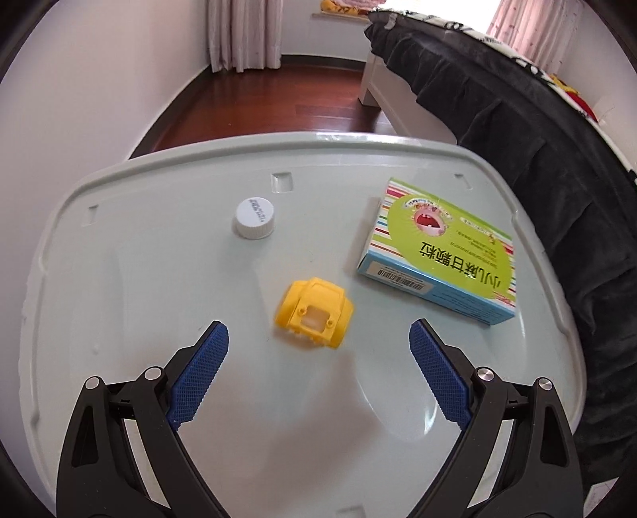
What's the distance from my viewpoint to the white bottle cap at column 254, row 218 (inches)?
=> 7.1in from the camera.
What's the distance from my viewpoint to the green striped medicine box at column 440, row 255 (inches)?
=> 6.5in from the camera.
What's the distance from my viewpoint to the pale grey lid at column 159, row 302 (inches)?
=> 6.0in from the camera.
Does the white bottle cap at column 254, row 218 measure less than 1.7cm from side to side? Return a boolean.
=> false
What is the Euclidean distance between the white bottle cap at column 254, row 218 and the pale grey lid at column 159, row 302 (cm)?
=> Roughly 9.9cm.
